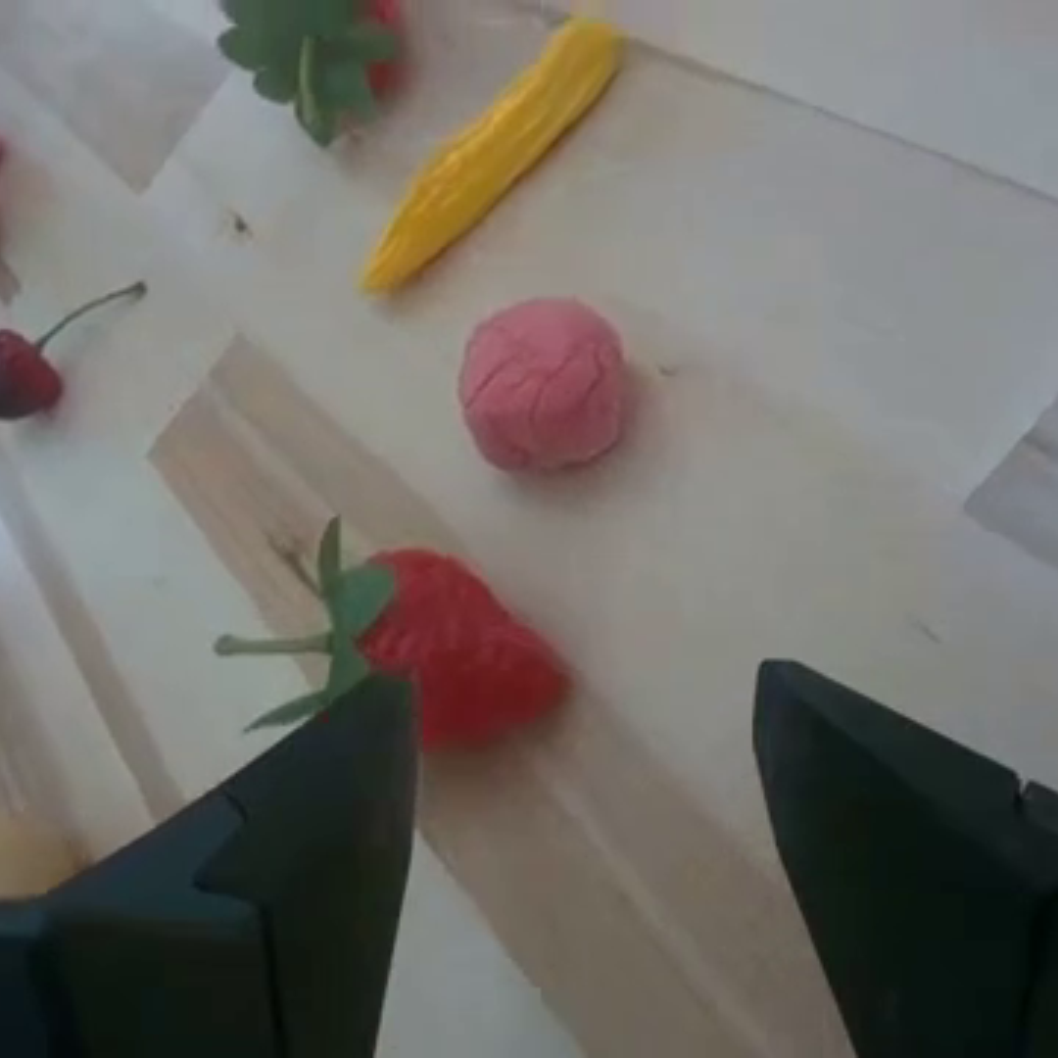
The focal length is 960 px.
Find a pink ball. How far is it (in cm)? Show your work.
Location: (542, 368)
Endpoints: (459, 384), (627, 384)
Size in pixels = 627 - 459 = 168 px
Physical size ≈ 2.6 cm
Depth = focal length * physical size / size in pixels = 960 * 2.6 / 168 = 14.9 cm
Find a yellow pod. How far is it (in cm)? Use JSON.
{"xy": [483, 160], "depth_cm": 18.5}
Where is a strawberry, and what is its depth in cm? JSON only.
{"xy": [424, 630], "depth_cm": 13.6}
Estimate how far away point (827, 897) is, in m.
0.088
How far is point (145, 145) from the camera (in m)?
0.273
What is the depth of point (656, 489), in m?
0.153
